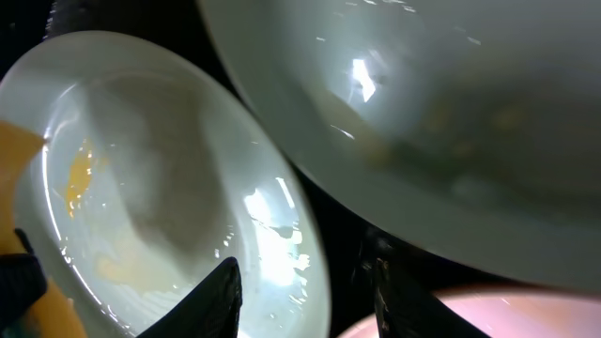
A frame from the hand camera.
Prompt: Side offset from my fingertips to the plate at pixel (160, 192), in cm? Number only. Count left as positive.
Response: 6.5

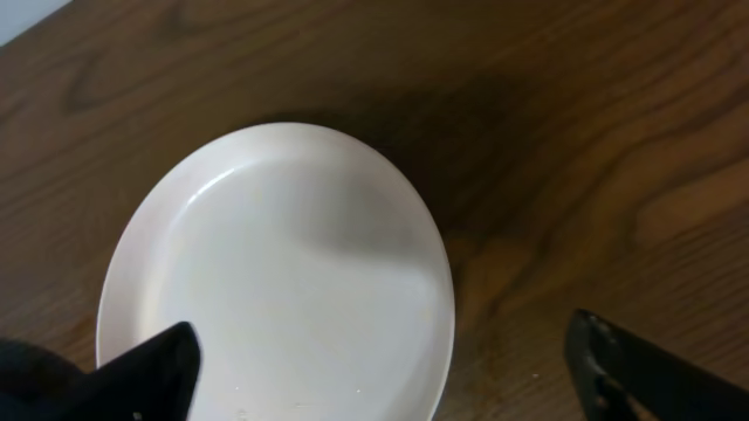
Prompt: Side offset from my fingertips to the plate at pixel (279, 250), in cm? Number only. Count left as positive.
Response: 5.0

